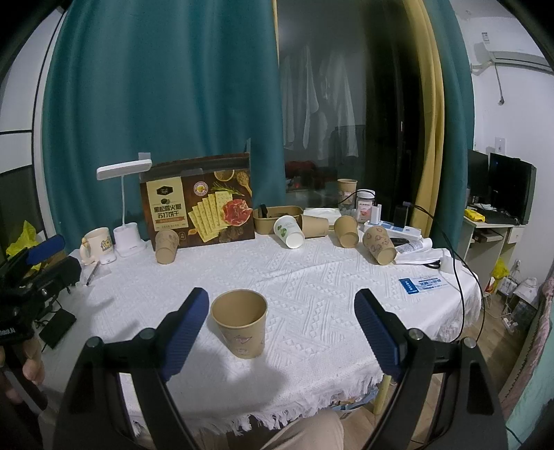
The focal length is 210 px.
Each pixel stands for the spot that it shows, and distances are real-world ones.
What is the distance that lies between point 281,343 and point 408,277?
32.3 centimetres

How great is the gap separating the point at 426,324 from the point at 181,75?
2.972 feet

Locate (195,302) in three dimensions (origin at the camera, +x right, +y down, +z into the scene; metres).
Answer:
(-0.042, 0.035, 0.096)

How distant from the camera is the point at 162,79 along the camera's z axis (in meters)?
0.472

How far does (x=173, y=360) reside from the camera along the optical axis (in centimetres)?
6.3

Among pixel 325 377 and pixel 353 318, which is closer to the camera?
pixel 325 377

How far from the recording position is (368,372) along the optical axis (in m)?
0.255

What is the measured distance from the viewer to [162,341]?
6.5cm

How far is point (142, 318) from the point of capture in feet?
1.056

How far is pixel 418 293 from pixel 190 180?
630 millimetres

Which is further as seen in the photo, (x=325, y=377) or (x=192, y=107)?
(x=192, y=107)

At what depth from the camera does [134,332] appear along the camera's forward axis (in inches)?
11.22

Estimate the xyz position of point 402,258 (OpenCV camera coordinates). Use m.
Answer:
(0.309, 0.066, 0.470)

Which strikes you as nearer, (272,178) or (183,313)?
(183,313)

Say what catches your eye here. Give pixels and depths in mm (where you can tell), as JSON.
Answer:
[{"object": "brown tray", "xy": [277, 216]}, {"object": "mug", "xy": [97, 242]}, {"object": "desk lamp", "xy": [127, 235], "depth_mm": 560}, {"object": "cable", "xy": [448, 242]}, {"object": "cracker box", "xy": [199, 204], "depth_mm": 574}]

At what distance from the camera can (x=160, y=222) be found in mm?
559

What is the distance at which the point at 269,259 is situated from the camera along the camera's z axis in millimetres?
538

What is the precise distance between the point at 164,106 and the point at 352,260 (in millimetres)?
727
